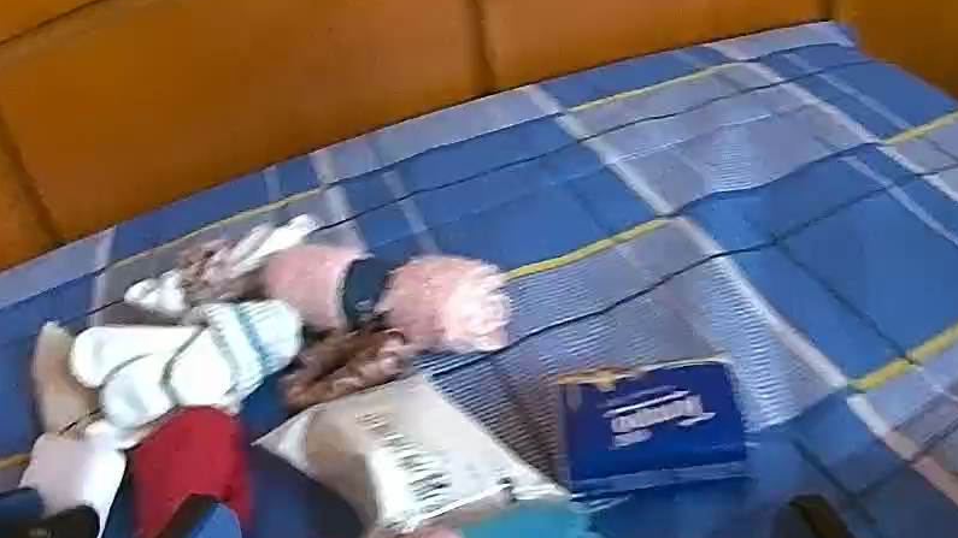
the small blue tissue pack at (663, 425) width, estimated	3 in
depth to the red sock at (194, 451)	11 in
